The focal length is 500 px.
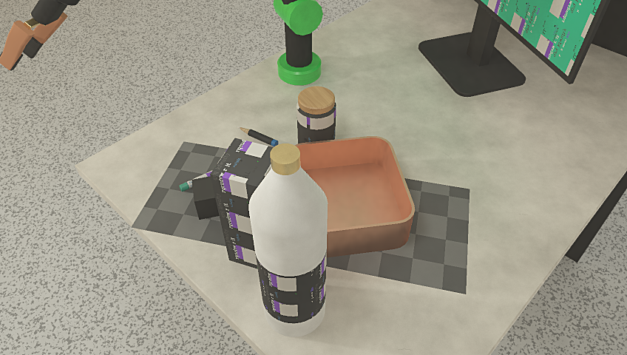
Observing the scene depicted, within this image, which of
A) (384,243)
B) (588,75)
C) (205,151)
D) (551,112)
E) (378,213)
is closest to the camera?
(384,243)

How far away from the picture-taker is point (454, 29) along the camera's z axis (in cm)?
125.3

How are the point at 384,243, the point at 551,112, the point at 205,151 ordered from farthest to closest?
the point at 551,112 > the point at 205,151 > the point at 384,243

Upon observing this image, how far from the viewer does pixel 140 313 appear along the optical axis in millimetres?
1487

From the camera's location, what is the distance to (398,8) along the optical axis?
132.9cm

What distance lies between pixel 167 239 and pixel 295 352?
0.28 meters

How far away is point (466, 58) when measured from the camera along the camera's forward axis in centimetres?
114.8

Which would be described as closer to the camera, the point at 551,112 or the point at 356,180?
the point at 356,180

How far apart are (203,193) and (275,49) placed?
69.14 inches

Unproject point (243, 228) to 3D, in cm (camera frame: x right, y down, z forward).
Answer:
(-9.8, 7.2, 70.8)

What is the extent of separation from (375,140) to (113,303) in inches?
41.10

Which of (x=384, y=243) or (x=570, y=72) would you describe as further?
(x=570, y=72)

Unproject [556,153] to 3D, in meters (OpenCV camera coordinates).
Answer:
(0.458, -0.045, 0.948)

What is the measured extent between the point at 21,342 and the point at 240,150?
3.815 ft

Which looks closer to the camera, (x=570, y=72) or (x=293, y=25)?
(x=570, y=72)

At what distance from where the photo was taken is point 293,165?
0.50 m

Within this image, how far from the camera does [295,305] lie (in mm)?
635

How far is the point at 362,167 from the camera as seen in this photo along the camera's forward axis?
920 millimetres

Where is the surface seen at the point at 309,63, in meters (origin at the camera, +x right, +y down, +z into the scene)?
(-0.009, -0.247, 1.089)

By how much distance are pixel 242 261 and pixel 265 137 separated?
11.04 inches

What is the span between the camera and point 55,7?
2.505 ft

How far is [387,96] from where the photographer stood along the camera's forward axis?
1.07 meters

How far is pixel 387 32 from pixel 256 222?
0.85 meters
